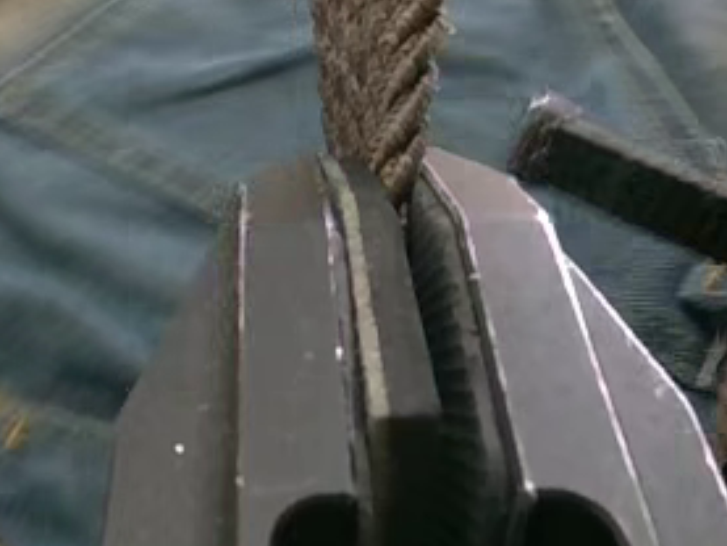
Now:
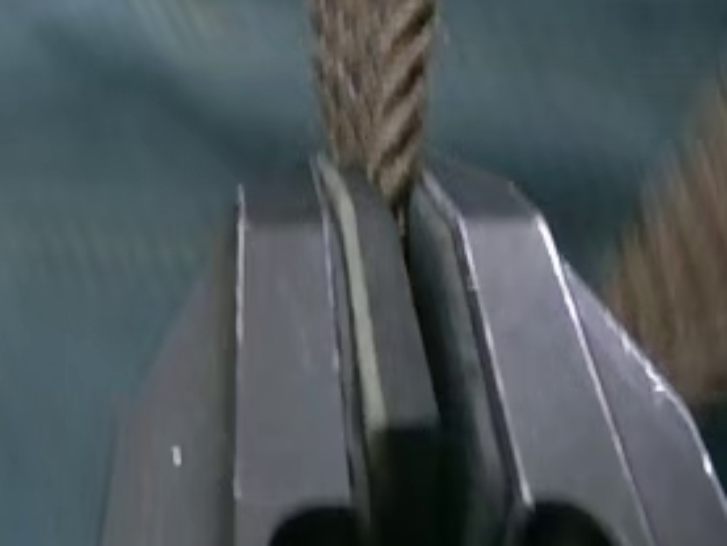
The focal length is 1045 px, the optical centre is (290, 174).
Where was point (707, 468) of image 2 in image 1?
on the gripper
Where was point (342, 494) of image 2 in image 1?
on the gripper
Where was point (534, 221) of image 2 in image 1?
on the gripper
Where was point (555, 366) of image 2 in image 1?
on the gripper
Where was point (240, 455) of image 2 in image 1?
on the gripper
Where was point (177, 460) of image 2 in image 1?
on the gripper
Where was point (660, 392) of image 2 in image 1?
on the gripper
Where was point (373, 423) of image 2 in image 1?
on the gripper
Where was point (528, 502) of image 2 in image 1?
on the gripper
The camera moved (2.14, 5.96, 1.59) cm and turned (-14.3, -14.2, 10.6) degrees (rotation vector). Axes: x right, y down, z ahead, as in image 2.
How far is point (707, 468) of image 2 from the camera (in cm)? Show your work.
Match in image 1: it moves with the camera, so can't triangulate
Depth by eye ≈ 5.9 cm
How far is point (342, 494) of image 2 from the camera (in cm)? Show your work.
Match in image 1: it moves with the camera, so can't triangulate
Depth by eye ≈ 5.7 cm
